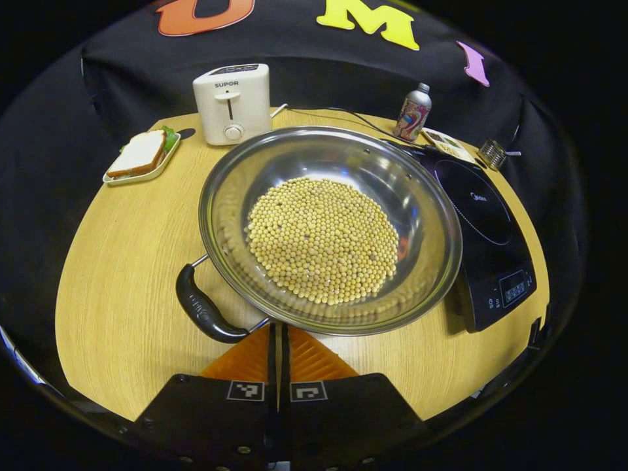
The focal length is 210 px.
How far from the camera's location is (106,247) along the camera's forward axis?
177 mm

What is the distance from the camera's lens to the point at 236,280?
0.132m

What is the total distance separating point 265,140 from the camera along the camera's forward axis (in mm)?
233

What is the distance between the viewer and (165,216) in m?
0.221

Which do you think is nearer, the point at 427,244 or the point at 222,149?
the point at 427,244

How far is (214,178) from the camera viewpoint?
185 mm

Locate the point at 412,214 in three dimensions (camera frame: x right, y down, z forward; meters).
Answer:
(0.127, -0.030, 0.247)

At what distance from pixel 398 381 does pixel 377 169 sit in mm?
298

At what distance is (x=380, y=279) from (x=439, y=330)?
11.7 centimetres

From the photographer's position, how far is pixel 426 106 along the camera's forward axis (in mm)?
329

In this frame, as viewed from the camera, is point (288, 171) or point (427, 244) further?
point (288, 171)

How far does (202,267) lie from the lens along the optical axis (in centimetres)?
19.8

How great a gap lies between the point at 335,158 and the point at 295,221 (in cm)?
11.9

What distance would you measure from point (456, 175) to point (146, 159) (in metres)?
0.533

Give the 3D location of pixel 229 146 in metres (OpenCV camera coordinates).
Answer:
(-0.141, -0.177, 0.313)

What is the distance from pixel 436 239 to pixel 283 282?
17.6 cm

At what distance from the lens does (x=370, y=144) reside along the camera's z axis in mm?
252

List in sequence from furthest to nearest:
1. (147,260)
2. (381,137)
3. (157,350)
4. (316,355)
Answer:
(381,137), (147,260), (157,350), (316,355)

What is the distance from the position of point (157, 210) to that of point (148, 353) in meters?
0.207

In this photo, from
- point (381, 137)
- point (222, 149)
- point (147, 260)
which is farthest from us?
point (381, 137)

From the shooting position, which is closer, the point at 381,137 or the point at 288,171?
the point at 288,171

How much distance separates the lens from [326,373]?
0.279 feet

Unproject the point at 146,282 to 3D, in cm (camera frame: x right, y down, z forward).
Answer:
(-18.3, 6.0, 17.3)
